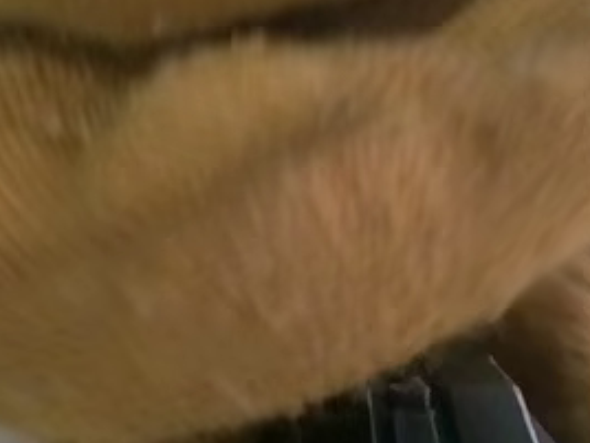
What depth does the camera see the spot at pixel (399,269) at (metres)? 0.064 metres
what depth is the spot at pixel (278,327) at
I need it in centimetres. 6.2 centimetres
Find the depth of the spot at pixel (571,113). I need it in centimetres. 7.1 centimetres
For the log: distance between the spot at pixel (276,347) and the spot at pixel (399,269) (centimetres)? 1.1 centimetres
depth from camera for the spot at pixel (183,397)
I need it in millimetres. 64 millimetres
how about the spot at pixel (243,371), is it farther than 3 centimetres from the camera Yes
